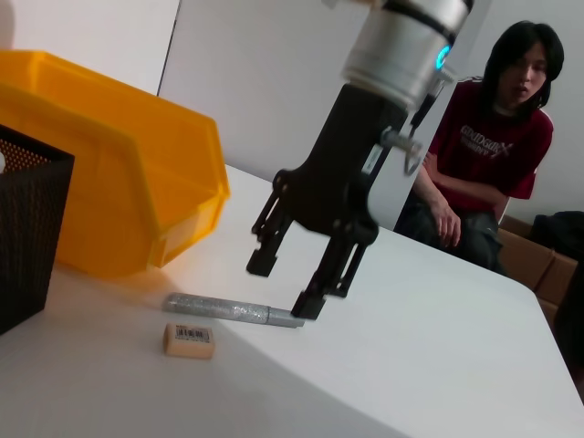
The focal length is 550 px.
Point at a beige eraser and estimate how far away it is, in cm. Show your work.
Location: (188, 339)
Endpoints: (163, 338), (215, 345)
Apparent span = √((215 - 163)² + (345 - 338)²) = 52 px
Physical span ≈ 3.4 cm
Depth = focal length · physical span / apparent span = 550 · 3.4 / 52 = 36.0 cm
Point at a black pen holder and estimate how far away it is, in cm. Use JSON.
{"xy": [23, 236], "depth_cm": 31.6}
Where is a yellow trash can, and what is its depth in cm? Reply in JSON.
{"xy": [119, 192], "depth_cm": 39.0}
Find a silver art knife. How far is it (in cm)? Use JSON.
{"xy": [219, 307], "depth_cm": 42.7}
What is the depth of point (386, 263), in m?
0.665
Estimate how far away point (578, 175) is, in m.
2.693
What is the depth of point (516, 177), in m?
1.827
